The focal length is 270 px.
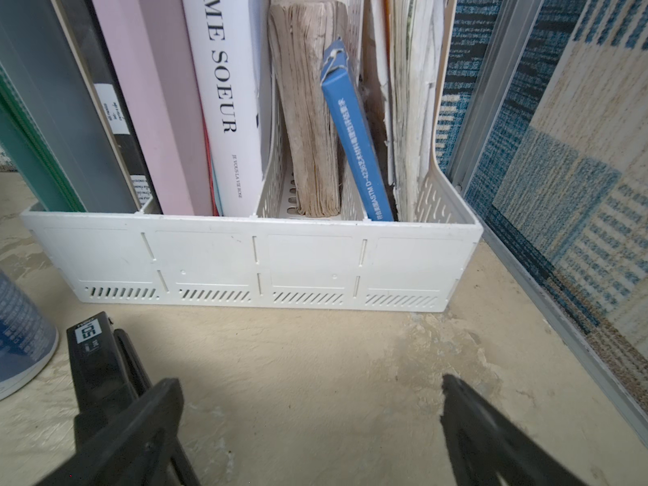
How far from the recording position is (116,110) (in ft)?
0.661

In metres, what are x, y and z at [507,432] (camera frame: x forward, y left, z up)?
(0.072, -0.046, -0.045)

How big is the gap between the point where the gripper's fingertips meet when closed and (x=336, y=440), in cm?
10.7

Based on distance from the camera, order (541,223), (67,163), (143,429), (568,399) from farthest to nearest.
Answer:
(541,223)
(568,399)
(67,163)
(143,429)

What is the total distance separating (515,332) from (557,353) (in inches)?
1.23

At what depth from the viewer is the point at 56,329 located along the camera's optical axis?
8.45 inches

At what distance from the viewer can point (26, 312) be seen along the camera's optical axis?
184 mm

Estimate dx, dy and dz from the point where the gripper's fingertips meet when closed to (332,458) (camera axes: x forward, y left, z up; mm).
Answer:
(74, -9, -74)

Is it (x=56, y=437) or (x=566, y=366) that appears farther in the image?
(x=566, y=366)

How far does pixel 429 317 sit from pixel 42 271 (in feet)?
1.255

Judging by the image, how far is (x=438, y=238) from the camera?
204 millimetres

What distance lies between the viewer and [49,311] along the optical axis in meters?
0.228

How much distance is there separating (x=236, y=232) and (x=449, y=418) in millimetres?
158

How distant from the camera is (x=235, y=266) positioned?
21.5 centimetres

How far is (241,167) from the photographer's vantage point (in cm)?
23.3

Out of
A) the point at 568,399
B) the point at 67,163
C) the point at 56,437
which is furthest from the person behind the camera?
the point at 568,399

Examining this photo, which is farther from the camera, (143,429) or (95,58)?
(95,58)

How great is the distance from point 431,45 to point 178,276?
0.254 metres

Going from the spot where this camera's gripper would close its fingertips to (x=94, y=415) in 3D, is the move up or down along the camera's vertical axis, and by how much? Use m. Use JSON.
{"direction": "down", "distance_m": 0.028}

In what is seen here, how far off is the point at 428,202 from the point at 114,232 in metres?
0.270

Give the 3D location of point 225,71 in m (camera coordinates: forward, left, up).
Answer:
(0.190, 0.070, 0.114)

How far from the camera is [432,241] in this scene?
0.675 ft

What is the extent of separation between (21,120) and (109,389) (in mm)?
162

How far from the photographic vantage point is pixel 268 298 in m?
0.240

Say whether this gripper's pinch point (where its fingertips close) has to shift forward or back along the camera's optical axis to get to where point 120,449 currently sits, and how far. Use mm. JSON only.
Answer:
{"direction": "back", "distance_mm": 31}

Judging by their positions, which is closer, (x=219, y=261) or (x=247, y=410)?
(x=247, y=410)

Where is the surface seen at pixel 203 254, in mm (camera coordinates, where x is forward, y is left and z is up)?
(206, 93, -8)
